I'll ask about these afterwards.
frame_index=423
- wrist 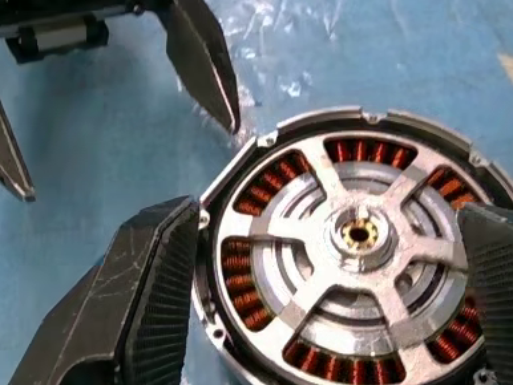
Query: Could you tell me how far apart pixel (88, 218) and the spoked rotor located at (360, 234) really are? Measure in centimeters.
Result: 10.9
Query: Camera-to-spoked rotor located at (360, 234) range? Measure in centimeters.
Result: 14.2
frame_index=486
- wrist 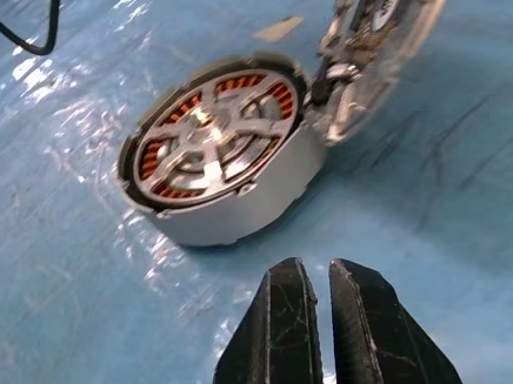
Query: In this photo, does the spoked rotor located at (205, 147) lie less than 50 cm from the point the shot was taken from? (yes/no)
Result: Yes
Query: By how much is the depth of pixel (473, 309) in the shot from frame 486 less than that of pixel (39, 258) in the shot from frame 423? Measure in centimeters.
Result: 5.3
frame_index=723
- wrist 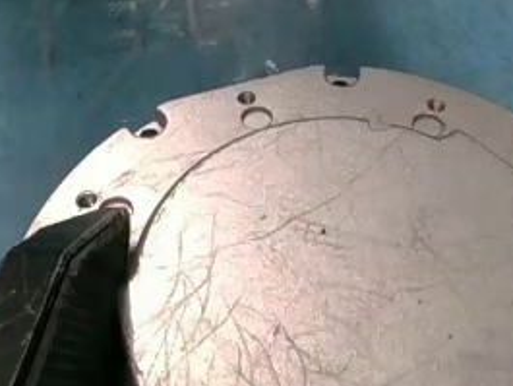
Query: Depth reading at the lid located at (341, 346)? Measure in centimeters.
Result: 8.7
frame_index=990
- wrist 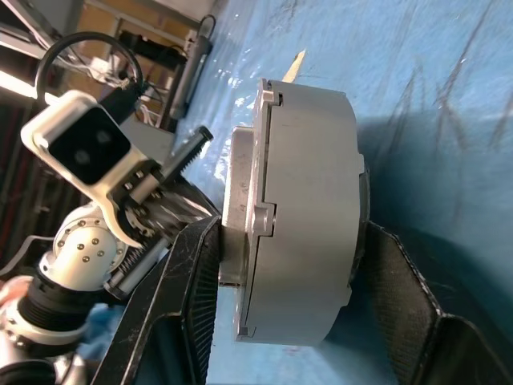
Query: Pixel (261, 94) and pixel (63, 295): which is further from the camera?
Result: pixel (63, 295)
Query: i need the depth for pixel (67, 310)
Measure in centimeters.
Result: 27.8
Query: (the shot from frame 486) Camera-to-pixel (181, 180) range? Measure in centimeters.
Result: 19.2
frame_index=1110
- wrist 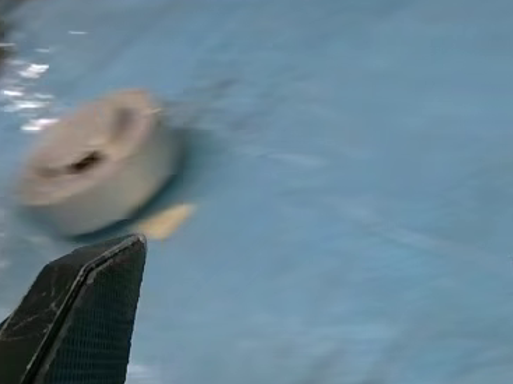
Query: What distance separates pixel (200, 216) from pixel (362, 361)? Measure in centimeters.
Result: 11.9
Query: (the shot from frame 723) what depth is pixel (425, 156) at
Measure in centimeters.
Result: 10.5
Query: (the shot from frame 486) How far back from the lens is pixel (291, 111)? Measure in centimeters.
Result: 18.4
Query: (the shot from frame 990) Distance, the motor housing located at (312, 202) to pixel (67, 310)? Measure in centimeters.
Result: 28.6
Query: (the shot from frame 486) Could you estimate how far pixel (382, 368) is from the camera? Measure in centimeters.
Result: 6.3
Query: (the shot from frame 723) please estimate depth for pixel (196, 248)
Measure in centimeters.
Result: 9.6
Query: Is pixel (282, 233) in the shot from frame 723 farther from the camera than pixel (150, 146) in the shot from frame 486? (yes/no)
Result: No
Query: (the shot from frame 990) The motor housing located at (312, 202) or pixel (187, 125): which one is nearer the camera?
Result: motor housing located at (312, 202)
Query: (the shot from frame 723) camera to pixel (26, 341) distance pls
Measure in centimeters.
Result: 7.0
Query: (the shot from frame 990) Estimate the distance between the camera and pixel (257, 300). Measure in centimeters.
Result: 8.8
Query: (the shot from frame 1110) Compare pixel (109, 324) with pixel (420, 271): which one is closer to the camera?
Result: pixel (109, 324)
